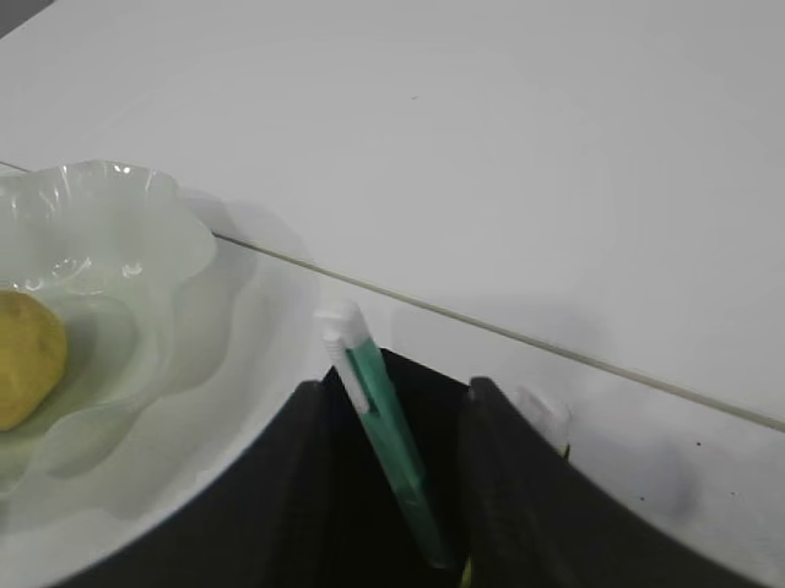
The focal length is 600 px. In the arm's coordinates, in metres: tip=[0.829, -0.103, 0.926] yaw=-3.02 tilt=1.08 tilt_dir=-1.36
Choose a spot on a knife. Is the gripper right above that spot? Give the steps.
Knife: pixel (382, 418)
Spot straight below the gripper: (443, 541)
Offset right in the image ≈ -0.013 m
Offset up in the image ≈ 0.026 m
Image right, in the arm's axes = (cos(yaw), sin(yaw)) = (cos(-3.02), sin(-3.02)) = (-0.993, -0.121)
Image up, in the arm's axes = (-sin(yaw), cos(yaw)) = (0.121, -0.993)
Move = offset right · image right + offset up · image up = -0.013 · (-0.993, -0.121) + 0.026 · (0.121, -0.993) = (0.016, -0.024) m
Goal = tip + move = (0.829, -0.103) + (0.016, -0.024) = (0.845, -0.127) m
Length of the move = √(0.016² + (-0.024)²) = 0.029 m
Lined up (within 0.02 m)? 0.029 ≥ 0.02, so no
